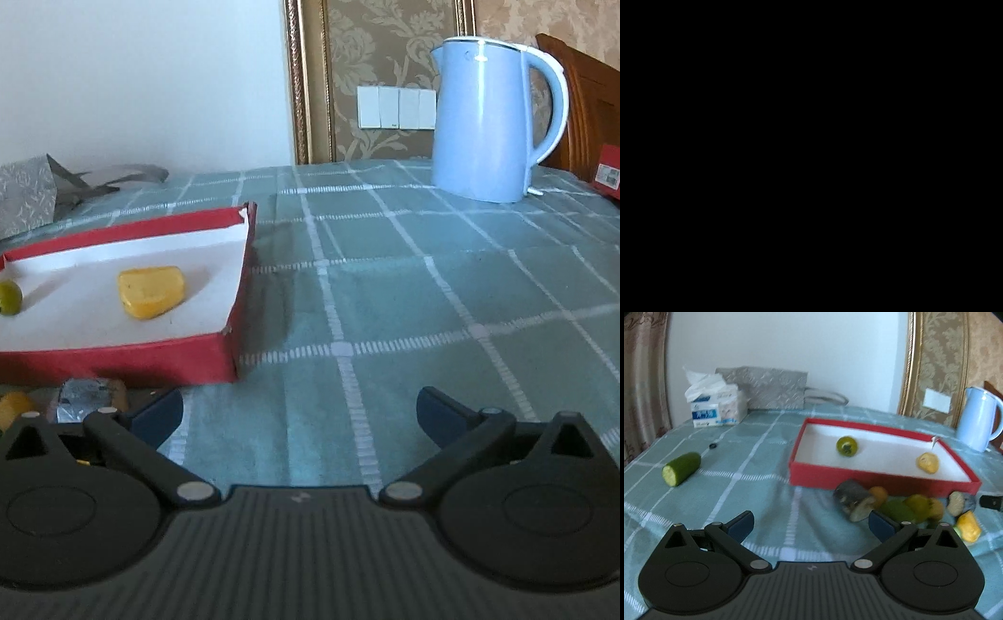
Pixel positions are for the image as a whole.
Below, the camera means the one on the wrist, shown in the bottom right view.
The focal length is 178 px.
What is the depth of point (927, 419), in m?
0.718
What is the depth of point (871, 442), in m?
0.353
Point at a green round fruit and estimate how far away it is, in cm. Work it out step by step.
Location: (846, 445)
Edge pixels: (839, 438), (854, 454)
Span in pixels = √((854 - 839)² + (454 - 438)²) = 22 px
Actual span ≈ 3.6 cm
Distance from the camera = focal length × actual span / span in pixels = 178 × 3.6 / 22 = 29.1 cm
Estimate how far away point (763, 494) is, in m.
0.205
